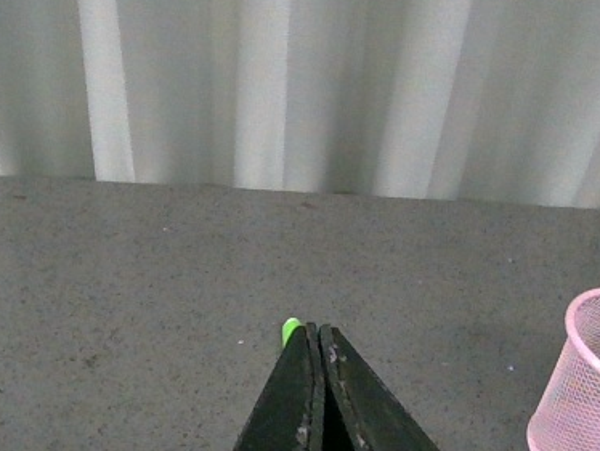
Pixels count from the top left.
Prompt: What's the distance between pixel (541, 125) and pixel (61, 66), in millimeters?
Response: 485 mm

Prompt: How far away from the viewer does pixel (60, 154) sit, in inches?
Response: 26.4 in

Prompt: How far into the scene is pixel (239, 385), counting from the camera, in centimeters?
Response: 43.0 cm

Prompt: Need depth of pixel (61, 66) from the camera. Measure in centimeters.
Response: 61.6 cm

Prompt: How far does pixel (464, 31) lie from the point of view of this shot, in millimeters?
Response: 562 mm

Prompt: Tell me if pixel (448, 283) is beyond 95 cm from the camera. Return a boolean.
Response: False

